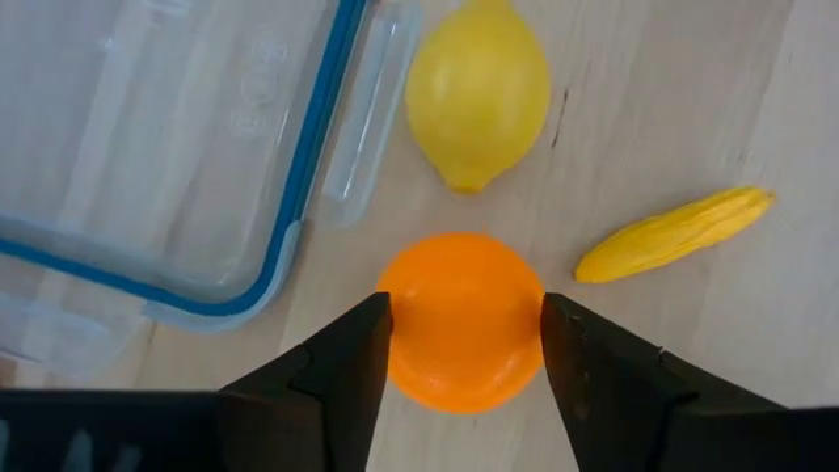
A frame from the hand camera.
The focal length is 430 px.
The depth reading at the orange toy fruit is 10.6 cm.
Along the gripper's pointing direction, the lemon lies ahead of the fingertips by 1.9 cm.
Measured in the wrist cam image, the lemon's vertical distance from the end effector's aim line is 5.4 cm up.
